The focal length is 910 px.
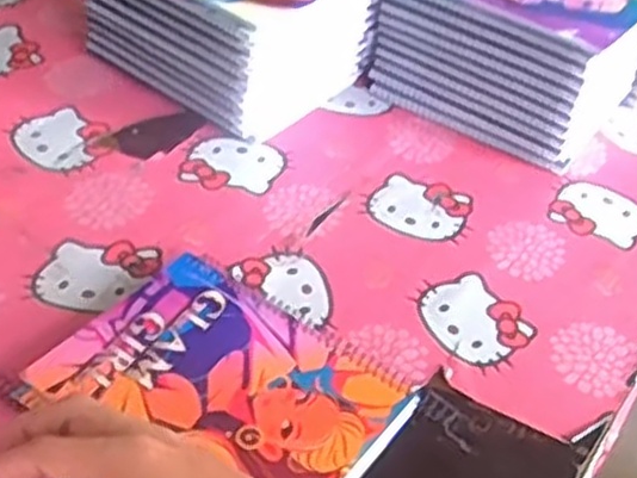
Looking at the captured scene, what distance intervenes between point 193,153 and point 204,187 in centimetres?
4.7

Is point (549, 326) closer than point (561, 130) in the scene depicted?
Yes

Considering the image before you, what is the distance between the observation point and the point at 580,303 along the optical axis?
684 mm

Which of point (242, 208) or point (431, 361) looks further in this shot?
point (242, 208)

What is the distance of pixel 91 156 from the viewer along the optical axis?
766mm

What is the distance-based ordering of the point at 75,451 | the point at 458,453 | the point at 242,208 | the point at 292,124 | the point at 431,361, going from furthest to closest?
the point at 292,124 → the point at 242,208 → the point at 431,361 → the point at 458,453 → the point at 75,451

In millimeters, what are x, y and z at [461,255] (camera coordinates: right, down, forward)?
(113, 13, 714)

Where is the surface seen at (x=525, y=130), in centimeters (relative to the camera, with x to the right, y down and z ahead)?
(18.4, -9.7, 80.2)

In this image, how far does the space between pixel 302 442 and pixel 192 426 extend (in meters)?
0.067

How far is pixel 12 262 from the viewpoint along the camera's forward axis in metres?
0.667

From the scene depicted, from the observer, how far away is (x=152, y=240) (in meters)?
0.694

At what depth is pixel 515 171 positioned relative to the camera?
2.665 ft

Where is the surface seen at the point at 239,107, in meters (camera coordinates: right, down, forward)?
(-0.065, -0.109, 0.760)

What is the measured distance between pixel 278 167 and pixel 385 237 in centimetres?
11.7

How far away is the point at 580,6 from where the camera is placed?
795 mm

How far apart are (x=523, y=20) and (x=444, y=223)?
0.194 meters

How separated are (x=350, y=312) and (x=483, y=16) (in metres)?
0.311

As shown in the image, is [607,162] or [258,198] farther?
[607,162]

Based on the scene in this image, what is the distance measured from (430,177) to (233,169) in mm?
169

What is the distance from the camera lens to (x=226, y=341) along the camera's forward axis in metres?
0.604

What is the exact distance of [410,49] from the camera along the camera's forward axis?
2.756ft

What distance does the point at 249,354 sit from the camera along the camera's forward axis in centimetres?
59.5

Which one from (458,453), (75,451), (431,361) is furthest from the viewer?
(431,361)
